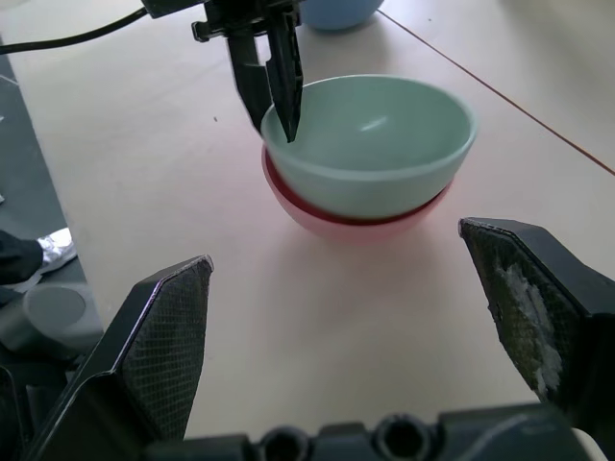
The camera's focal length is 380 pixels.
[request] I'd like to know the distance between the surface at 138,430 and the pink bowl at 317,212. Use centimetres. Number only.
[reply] 17.0
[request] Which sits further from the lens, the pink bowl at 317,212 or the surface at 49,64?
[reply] surface at 49,64
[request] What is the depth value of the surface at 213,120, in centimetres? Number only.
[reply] 35.5
